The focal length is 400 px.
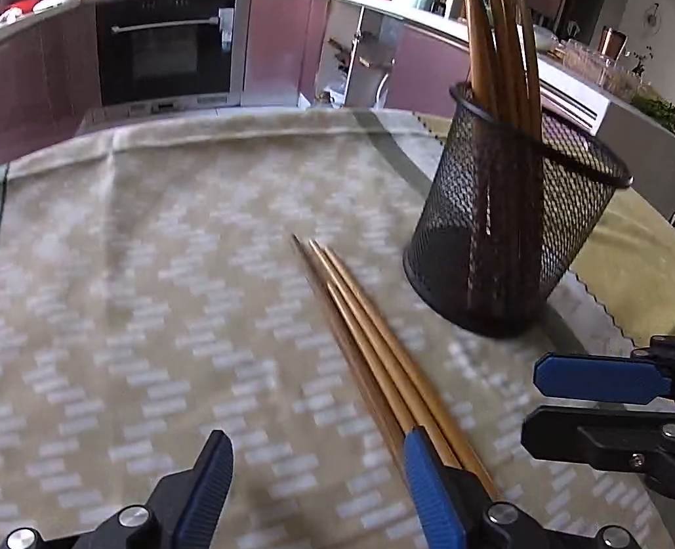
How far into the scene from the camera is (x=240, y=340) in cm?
15.9

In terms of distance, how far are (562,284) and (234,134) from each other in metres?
0.24

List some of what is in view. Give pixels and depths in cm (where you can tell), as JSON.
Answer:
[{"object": "mesh holder", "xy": [505, 237]}, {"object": "loose chopsticks", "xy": [367, 342], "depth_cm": 16.6}]

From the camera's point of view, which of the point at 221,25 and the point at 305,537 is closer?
the point at 305,537

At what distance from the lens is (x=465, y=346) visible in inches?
7.03

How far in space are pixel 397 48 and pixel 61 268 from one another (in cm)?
138.5

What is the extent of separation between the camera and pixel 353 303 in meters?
0.18

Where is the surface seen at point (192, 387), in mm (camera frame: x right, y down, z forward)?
(-54, 41, 139)

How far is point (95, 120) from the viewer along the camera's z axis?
1911 mm

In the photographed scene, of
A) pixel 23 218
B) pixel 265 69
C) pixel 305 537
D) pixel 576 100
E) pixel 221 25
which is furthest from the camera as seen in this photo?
pixel 265 69

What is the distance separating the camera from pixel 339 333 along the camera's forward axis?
169mm

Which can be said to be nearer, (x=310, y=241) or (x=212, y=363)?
(x=212, y=363)

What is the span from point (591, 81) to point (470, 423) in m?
1.01

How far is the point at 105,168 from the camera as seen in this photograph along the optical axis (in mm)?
222

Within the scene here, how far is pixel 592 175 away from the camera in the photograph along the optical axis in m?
0.12

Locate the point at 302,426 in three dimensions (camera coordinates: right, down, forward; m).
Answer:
(-0.012, 0.054, 0.136)

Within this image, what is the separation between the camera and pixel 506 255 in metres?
0.16

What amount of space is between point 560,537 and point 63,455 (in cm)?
15.3
